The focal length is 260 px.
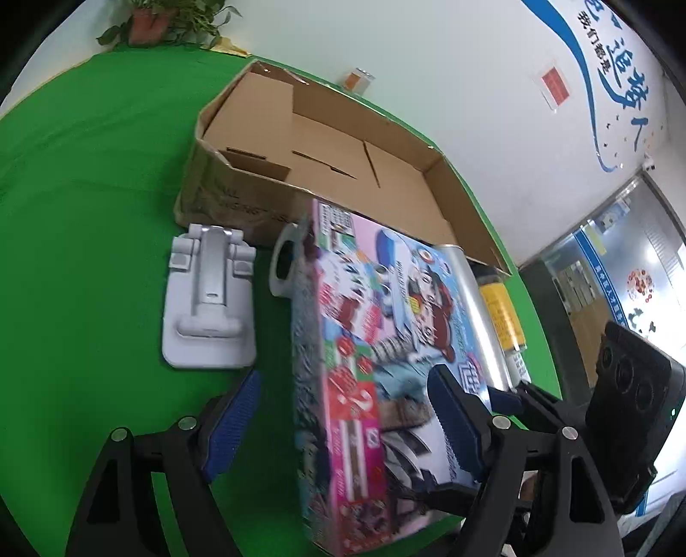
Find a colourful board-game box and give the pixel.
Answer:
[377, 342]

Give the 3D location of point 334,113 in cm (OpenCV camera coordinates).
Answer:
(-1.9, -37.2, 44.2)

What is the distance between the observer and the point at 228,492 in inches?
5.45

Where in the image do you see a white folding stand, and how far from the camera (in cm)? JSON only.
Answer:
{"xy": [206, 300], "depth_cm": 18.9}

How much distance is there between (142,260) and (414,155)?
594 millimetres

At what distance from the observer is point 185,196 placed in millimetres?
198

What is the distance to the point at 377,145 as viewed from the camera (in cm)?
52.2

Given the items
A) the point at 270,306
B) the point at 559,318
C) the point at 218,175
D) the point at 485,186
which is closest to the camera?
the point at 218,175

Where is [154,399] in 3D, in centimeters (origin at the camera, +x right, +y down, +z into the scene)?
(-13.6, 7.3, 14.3)

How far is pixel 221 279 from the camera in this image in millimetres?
204

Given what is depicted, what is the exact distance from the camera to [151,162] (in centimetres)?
22.6

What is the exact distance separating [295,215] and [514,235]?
91.45 inches

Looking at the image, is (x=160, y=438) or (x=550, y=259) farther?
(x=550, y=259)

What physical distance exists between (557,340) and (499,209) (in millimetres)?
1557

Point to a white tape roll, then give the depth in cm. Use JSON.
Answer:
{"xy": [282, 266], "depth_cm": 22.5}

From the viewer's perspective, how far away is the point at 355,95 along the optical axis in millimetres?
784

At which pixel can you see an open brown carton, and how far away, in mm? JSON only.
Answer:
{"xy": [325, 150], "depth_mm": 408}

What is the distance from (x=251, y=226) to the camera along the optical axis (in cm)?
23.3

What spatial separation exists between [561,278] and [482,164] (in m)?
1.76

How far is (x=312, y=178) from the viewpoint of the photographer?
35.2 cm

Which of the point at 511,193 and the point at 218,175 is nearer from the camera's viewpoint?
the point at 218,175
